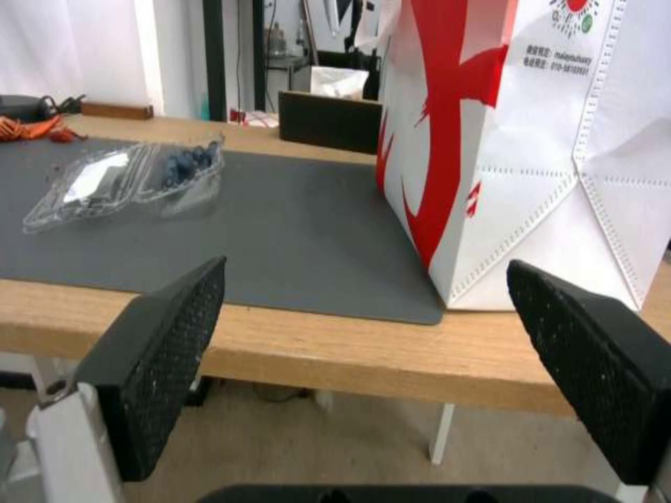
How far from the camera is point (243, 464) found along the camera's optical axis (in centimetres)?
102.1

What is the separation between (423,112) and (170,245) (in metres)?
0.27

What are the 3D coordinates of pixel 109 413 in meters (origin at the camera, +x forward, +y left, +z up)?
(0.068, 0.046, -0.024)

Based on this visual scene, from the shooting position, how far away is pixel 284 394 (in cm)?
123.4

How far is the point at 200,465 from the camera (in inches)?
39.60

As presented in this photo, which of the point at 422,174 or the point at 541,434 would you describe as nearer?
the point at 422,174

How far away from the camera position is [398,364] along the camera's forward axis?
0.24m

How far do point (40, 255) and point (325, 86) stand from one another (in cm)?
57.0

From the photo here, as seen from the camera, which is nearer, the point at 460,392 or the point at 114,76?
the point at 460,392

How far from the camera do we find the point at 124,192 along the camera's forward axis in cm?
39.5

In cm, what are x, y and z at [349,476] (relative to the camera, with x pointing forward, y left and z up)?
(103.0, -3.7, -49.9)

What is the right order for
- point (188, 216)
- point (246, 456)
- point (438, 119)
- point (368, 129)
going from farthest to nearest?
point (246, 456), point (368, 129), point (188, 216), point (438, 119)

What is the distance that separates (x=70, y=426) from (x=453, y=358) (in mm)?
237

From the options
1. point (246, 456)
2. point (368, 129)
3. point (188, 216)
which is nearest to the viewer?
point (188, 216)

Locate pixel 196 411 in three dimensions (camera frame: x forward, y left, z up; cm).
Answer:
(114.7, 47.8, -39.4)

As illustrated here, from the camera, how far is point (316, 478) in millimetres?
1013

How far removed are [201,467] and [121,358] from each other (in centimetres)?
109.3

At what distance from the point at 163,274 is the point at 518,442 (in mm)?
1260

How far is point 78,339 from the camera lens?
9.81 inches

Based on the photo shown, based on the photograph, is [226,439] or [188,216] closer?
[188,216]

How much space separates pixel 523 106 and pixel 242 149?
0.53 m

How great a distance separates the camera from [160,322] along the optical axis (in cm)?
8.3

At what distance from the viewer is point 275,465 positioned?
1026 millimetres
